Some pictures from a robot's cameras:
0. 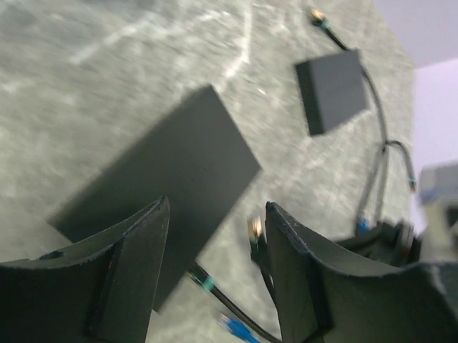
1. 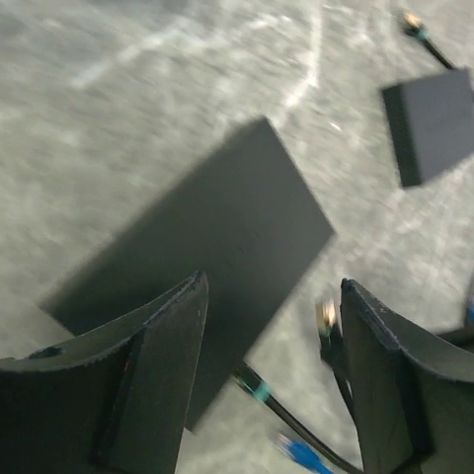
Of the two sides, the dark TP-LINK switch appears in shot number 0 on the right.
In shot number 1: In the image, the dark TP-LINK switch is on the right.
